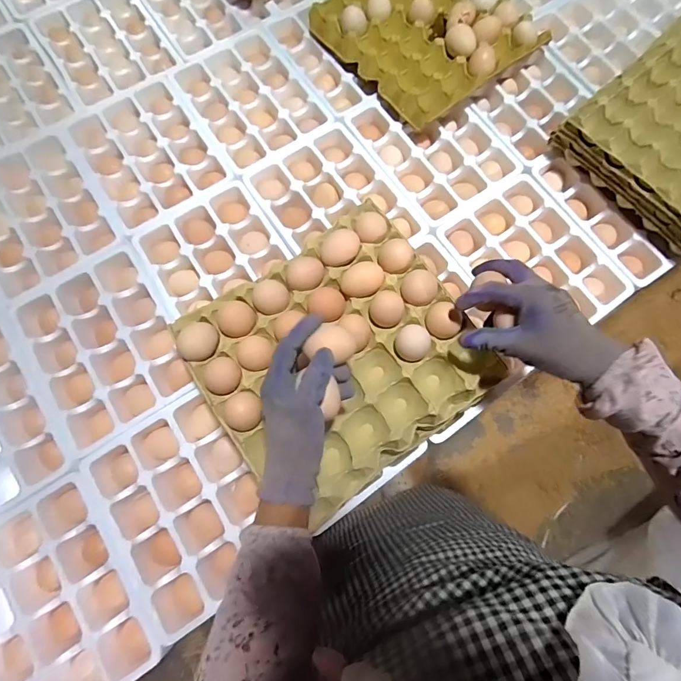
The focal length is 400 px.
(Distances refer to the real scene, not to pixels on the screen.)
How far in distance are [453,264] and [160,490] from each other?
488 mm

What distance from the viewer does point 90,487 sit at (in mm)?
515

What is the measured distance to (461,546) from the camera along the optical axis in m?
0.42

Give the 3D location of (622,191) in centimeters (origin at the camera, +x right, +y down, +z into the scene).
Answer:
(40.0, -21.2, 52.5)

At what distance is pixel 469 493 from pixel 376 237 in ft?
3.54

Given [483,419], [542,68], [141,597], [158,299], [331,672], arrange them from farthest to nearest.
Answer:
[483,419] > [542,68] > [158,299] > [141,597] > [331,672]

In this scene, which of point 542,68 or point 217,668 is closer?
point 217,668

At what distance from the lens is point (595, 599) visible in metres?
0.23

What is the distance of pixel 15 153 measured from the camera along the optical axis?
621mm

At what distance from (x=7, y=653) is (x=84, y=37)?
2.905 ft

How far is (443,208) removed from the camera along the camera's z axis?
0.59 m

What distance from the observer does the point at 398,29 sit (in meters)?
0.61

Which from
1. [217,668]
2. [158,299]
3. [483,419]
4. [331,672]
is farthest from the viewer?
[483,419]

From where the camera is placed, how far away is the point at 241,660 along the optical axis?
0.29 m

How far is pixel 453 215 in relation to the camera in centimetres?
57.0

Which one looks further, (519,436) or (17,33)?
(519,436)

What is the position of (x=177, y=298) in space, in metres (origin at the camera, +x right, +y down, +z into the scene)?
(-0.223, -0.060, 0.564)

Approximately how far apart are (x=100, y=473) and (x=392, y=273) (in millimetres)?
437

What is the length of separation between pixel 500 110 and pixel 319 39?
319 mm

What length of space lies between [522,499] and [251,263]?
1.20 m

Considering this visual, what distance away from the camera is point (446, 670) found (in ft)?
0.75

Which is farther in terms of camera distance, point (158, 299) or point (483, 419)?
point (483, 419)

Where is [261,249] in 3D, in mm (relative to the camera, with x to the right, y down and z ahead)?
(-112, -135, 582)
